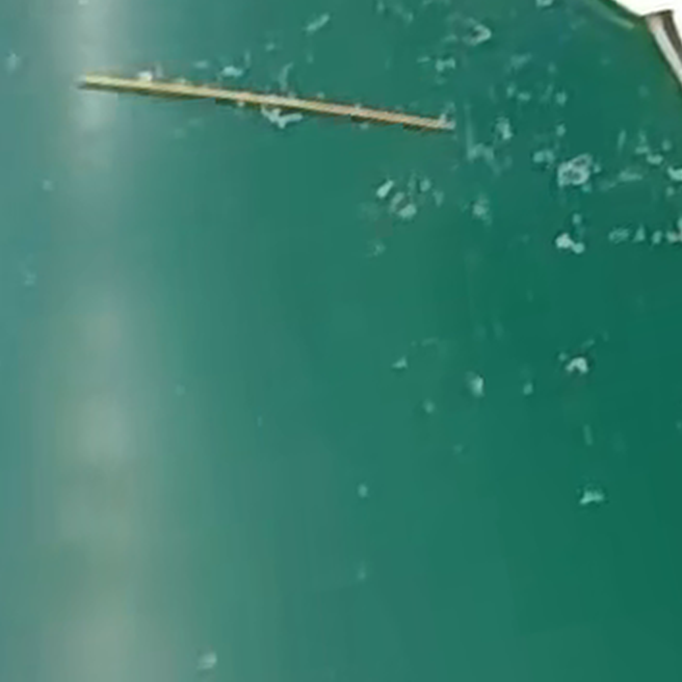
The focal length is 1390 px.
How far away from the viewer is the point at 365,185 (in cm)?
51.5

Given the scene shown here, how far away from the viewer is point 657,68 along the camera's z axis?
24.39 inches

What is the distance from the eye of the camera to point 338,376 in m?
0.445

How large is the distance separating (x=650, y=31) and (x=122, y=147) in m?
0.259

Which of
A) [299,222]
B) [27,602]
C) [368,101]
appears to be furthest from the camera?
[368,101]

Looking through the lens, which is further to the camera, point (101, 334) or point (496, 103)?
point (496, 103)

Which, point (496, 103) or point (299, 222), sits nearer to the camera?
point (299, 222)

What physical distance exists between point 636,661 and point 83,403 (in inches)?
6.62

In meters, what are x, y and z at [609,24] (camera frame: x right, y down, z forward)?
(0.121, -0.144, 0.640)

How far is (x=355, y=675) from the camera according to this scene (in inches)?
14.45

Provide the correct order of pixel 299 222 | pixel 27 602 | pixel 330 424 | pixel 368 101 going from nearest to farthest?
pixel 27 602
pixel 330 424
pixel 299 222
pixel 368 101

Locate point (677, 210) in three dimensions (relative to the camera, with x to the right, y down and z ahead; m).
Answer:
(0.125, -0.050, 0.542)

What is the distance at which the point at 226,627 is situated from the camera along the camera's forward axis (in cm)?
37.0

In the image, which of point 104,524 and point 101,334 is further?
point 101,334

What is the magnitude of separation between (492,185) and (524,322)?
7.7 cm

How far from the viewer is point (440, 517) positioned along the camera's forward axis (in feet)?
1.358

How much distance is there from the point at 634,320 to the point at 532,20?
7.73 inches

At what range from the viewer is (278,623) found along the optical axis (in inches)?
14.72

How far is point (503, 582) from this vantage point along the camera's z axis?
0.399 m

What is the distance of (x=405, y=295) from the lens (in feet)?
1.560

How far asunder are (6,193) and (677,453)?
24.4cm

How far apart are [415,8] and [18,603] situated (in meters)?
0.357

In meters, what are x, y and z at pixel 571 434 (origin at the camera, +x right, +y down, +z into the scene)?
(0.069, 0.028, 0.446)
